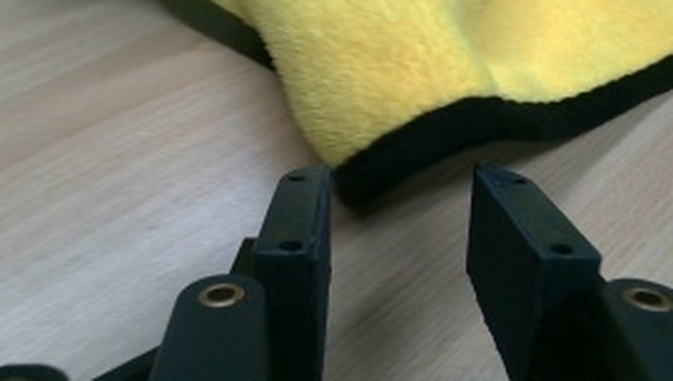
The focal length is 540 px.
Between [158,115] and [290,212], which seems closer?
[290,212]

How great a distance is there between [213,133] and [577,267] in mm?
104

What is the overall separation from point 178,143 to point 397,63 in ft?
0.205

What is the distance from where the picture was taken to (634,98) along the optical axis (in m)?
0.179

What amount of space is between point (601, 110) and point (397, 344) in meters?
0.105

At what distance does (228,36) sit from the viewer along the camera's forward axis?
6.61 inches

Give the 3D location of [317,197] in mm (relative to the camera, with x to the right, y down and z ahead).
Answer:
(-3, 1, 91)

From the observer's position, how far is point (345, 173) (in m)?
0.143

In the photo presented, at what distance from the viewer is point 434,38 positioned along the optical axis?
148 millimetres

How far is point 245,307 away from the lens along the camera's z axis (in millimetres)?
66

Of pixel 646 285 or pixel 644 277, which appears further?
pixel 644 277

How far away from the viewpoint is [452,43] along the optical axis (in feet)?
0.493

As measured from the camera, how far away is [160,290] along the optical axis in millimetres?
125

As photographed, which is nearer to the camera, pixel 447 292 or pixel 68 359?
pixel 68 359

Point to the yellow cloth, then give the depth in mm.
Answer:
(469, 3), 164 mm

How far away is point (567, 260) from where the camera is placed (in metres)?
0.071

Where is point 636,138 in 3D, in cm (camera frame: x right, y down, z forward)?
(9.9, -1.7, 17.4)

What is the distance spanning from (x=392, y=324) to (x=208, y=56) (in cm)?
9.5
